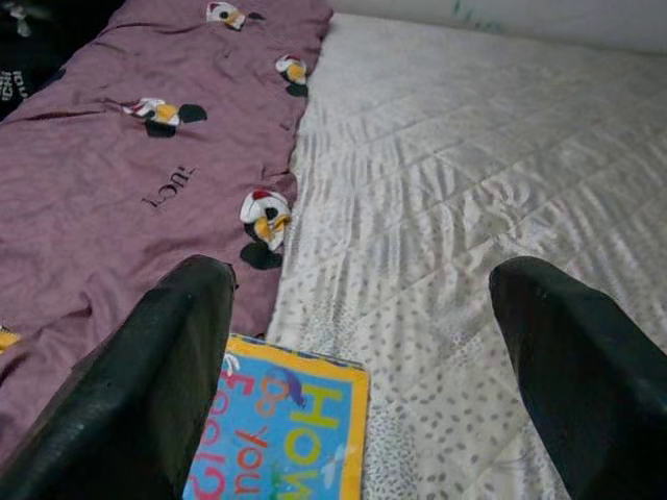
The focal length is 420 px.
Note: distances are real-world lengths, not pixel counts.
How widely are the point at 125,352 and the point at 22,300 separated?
461 mm

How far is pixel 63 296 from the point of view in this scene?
0.431m

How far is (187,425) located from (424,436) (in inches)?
14.56

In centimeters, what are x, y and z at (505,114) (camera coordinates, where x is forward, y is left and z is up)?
(88.2, -35.6, 27.4)

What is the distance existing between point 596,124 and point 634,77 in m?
0.359

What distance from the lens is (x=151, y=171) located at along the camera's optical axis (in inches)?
23.75

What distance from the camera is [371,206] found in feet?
2.051

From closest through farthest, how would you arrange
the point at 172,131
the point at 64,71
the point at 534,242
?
the point at 534,242 → the point at 172,131 → the point at 64,71

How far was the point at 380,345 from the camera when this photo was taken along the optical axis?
1.510 ft

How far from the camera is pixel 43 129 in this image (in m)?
0.670

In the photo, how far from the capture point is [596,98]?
989 millimetres

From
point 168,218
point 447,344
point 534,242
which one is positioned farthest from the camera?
point 534,242

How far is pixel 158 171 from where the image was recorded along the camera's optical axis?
60.4 centimetres

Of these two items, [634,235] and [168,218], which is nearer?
[168,218]

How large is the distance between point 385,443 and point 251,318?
0.180 m

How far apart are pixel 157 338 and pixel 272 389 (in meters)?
0.350

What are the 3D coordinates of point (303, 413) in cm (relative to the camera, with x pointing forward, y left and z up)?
(38.6, 2.8, -15.1)

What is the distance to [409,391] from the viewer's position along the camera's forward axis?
1.396ft

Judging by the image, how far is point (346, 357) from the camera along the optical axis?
17.65 inches

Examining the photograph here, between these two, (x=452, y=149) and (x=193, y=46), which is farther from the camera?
(x=193, y=46)

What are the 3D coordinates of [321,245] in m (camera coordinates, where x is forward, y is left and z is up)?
(0.561, 0.017, 0.001)

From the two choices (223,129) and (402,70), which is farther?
(402,70)

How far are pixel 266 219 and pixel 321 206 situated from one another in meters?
0.096
